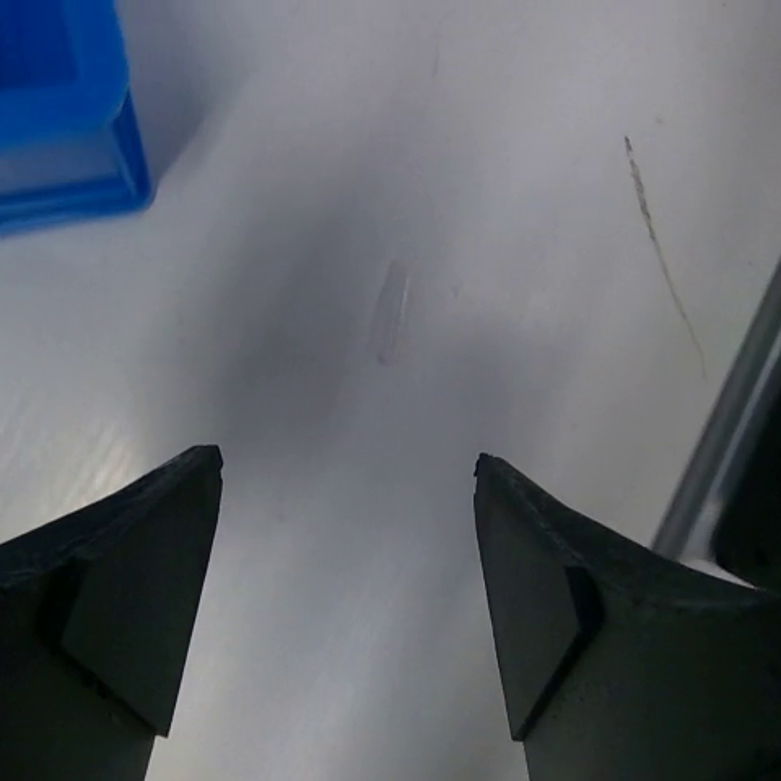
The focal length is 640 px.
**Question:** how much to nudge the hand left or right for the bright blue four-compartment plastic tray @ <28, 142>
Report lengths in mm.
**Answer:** left 61 mm

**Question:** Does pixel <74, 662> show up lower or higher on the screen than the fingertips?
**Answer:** lower

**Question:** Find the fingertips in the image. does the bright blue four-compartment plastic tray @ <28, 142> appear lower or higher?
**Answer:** higher

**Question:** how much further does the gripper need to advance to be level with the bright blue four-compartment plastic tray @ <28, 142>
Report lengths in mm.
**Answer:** 34 mm

